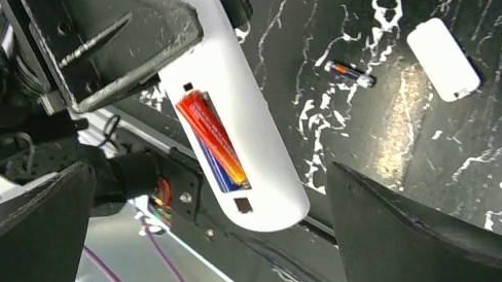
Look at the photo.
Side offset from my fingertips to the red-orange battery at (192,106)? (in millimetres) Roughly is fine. left by 8
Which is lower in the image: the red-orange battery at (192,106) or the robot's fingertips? The robot's fingertips
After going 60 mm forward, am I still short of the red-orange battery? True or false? False
